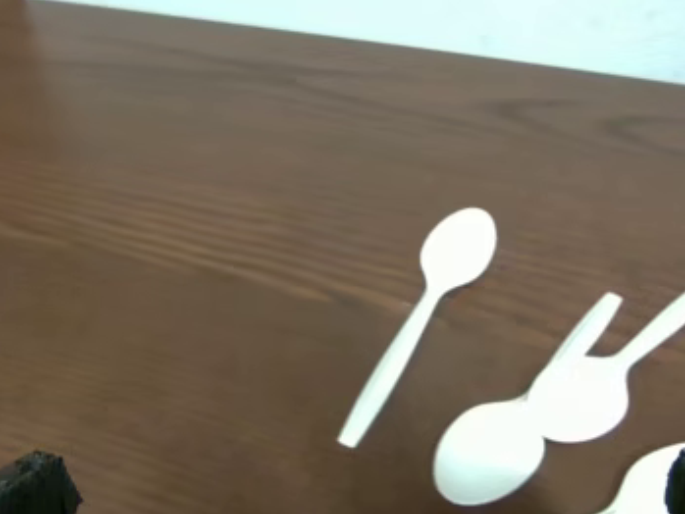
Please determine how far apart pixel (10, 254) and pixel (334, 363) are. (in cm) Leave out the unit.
19.8
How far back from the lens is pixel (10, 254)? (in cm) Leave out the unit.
36.2
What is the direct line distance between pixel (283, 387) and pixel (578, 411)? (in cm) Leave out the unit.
13.1
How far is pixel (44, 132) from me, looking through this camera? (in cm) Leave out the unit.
46.8
